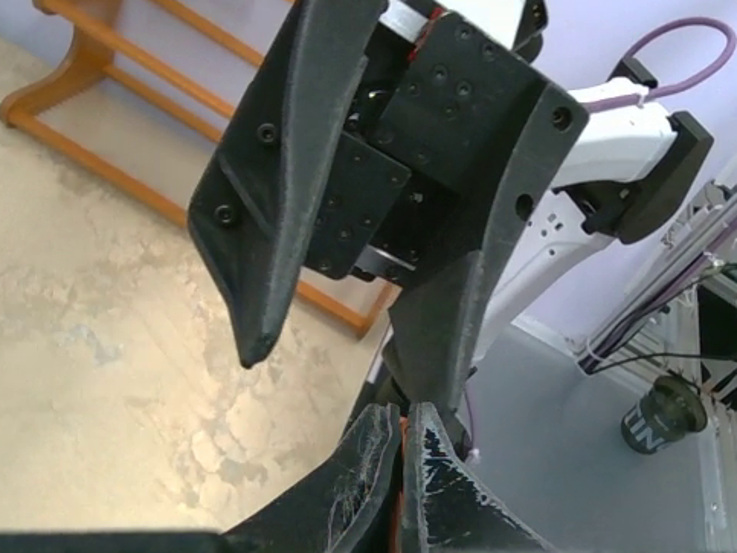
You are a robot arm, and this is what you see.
Along the viewing direction, how far away is the surface at (x=415, y=226), in inches? -> 9.8
Along the viewing direction, how far away is the surface at (x=632, y=414), in inches? -> 34.2
Along the viewing direction, how far away is the surface at (x=479, y=0), in inches? -> 9.1
Along the viewing direction, how far away is the surface at (x=177, y=14), in inches? -> 33.5
